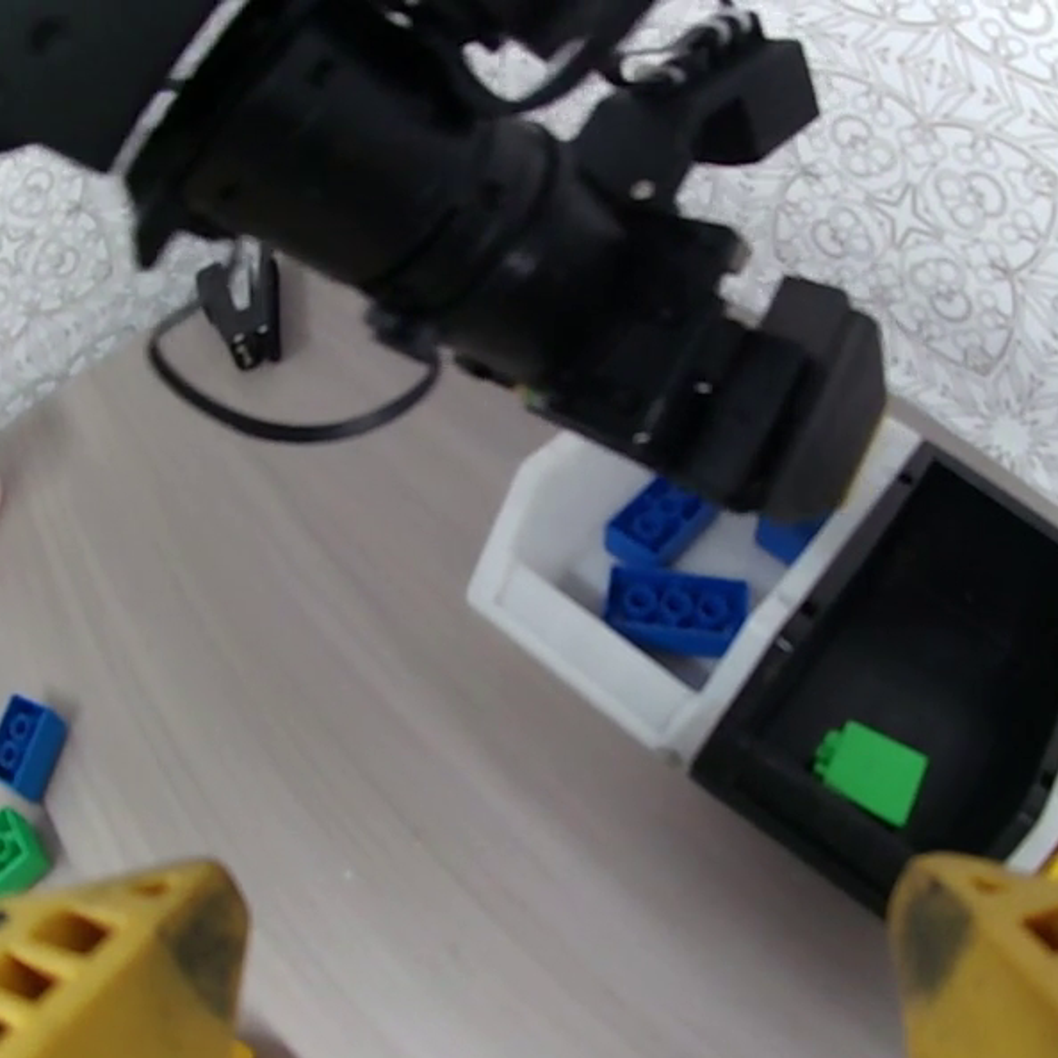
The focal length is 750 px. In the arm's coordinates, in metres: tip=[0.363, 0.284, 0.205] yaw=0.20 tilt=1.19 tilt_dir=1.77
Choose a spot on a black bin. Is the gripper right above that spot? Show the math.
Black bin: pixel (948, 633)
Where the gripper would land: (588, 1016)
Error right in the picture ≈ 0.185 m
Error up in the picture ≈ 0.167 m
Picture right, in the arm's axes = (cos(yaw), sin(yaw)) = (cos(0.20), sin(0.20)) = (0.980, 0.199)
Picture up, in the arm's axes = (-sin(yaw), cos(yaw)) = (-0.199, 0.980)
Move = error right · picture right + error up · picture up = 0.185 · (0.980, 0.199) + 0.167 · (-0.199, 0.980) = (0.148, 0.200) m
New position = tip + move = (0.363, 0.284) + (0.148, 0.200) = (0.511, 0.484) m
Length of the move = √(0.148² + 0.200²) = 0.249 m
Lined up (within 0.02 m)? 0.249 ≥ 0.02, so no
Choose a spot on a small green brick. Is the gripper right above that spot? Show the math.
Small green brick: pixel (878, 772)
Where the gripper would land: (588, 1016)
Error right in the picture ≈ 0.115 m
Error up in the picture ≈ 0.084 m
Picture right, in the arm's axes = (cos(yaw), sin(yaw)) = (cos(0.20), sin(0.20)) = (0.980, 0.199)
Picture up, in the arm's axes = (-sin(yaw), cos(yaw)) = (-0.199, 0.980)
Move = error right · picture right + error up · picture up = 0.115 · (0.980, 0.199) + 0.084 · (-0.199, 0.980) = (0.096, 0.105) m
New position = tip + move = (0.363, 0.284) + (0.096, 0.105) = (0.459, 0.389) m
Length of the move = √(0.096² + 0.105²) = 0.142 m
Lined up (within 0.02 m)? 0.142 ≥ 0.02, so no
